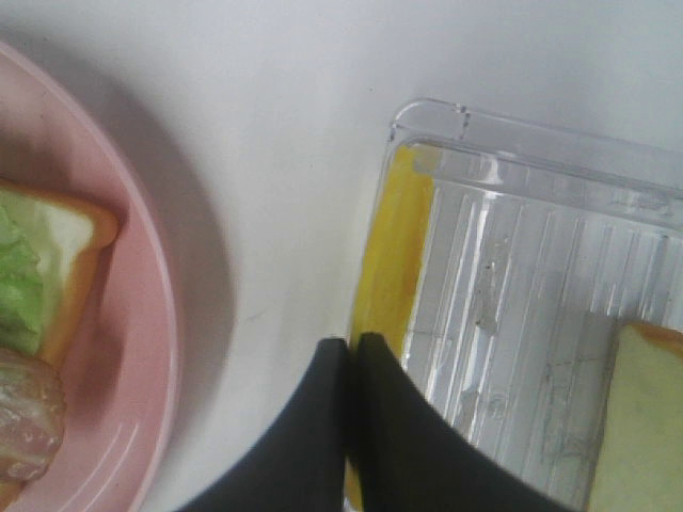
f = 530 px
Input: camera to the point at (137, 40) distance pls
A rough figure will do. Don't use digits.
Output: Nineteen centimetres.
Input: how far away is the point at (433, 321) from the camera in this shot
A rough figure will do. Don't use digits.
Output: Twenty centimetres.
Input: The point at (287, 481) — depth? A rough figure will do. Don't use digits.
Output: Seven centimetres.
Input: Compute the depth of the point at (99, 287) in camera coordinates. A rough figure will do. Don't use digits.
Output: Eighteen centimetres.
